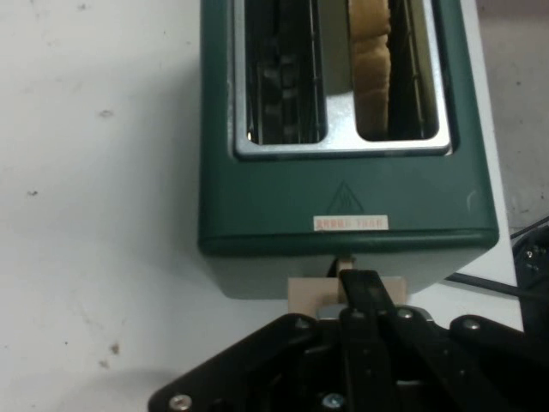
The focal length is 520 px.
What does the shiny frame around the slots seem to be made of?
Shiny silver metal
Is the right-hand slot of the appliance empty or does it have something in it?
The right-hand slot has what looks like bread in it.
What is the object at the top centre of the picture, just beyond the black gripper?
It is a dark green toaster.
How far back from the lens is point 429,150?
approximately 22.3 cm
Which is nearest the camera out of the dark green two-slot toaster at 343,189 and point 101,106?
the dark green two-slot toaster at 343,189
Measure how much further back point 66,86 is relative to the beige lever at 302,294.
approximately 19.7 cm
What is the distance between the camera and point 529,81?
approximately 105.3 cm
